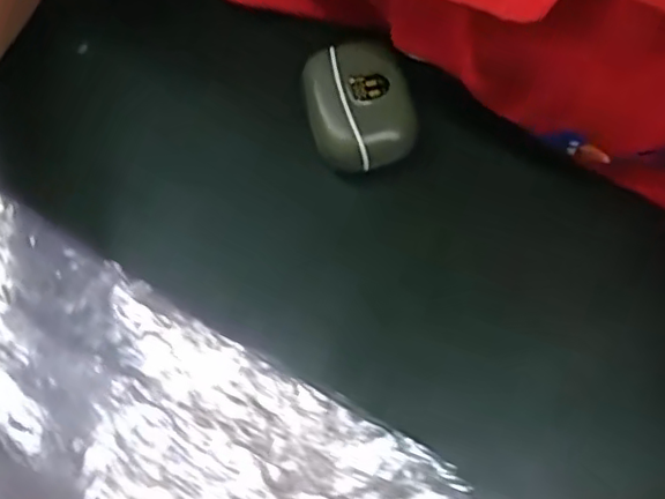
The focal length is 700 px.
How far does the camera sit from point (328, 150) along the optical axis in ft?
1.027

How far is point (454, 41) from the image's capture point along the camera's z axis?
26.7 cm

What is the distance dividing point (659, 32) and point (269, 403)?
0.192 meters

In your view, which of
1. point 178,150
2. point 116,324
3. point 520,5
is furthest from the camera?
point 178,150

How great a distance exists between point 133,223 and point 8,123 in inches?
2.90

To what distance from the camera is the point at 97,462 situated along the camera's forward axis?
27.9cm

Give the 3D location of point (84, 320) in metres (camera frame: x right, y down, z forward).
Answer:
(-0.107, 0.031, 0.304)

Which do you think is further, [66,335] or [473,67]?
[66,335]

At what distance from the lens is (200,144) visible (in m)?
0.366

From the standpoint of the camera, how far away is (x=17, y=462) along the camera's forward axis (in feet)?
0.923

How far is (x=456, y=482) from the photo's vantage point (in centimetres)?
27.3

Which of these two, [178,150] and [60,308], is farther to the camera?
[178,150]

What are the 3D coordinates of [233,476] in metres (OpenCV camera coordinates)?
(-0.038, 0.088, 0.273)

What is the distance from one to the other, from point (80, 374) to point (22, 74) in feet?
0.490

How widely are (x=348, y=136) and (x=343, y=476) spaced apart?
14.0 cm

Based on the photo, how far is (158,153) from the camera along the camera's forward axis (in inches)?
14.18

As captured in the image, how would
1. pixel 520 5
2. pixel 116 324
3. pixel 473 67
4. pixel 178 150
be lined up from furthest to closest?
pixel 178 150
pixel 116 324
pixel 473 67
pixel 520 5

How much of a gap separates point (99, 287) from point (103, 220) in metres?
0.050

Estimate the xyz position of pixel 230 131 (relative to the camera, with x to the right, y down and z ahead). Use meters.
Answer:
(-0.054, -0.062, 0.370)

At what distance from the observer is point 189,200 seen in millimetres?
364

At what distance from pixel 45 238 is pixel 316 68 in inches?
5.72

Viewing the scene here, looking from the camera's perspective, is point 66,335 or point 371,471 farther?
point 66,335

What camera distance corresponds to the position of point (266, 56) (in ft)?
1.213
